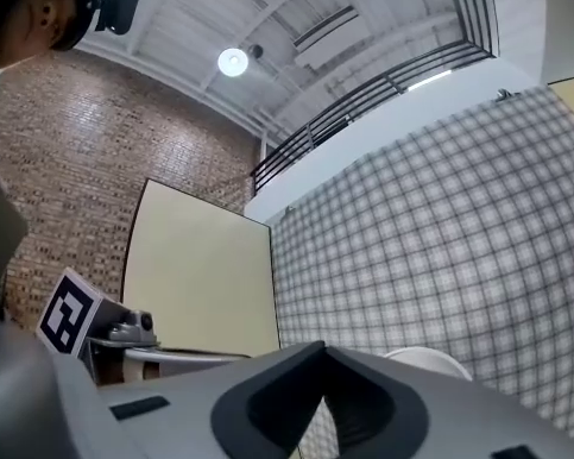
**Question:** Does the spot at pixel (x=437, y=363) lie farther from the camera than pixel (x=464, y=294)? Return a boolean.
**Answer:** false

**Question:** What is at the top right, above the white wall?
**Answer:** It is a dark metal railing with horizontal bars.

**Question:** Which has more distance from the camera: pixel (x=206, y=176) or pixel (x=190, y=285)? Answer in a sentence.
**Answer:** Pixel (x=206, y=176) is the farther one.

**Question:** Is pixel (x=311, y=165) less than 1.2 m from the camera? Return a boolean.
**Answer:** false

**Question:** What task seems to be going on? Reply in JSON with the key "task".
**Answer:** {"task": "unclear; no object is visibly being handled"}

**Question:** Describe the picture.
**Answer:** A tilted, upward-looking view of an indoor space shows a gripper in the foreground, a plaid-patterned surface, a cream panel, a brick wall, a black-and-white square marker, and a high white ceiling with a round light.

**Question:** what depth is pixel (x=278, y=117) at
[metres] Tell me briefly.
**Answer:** Depth: 3.68 m.

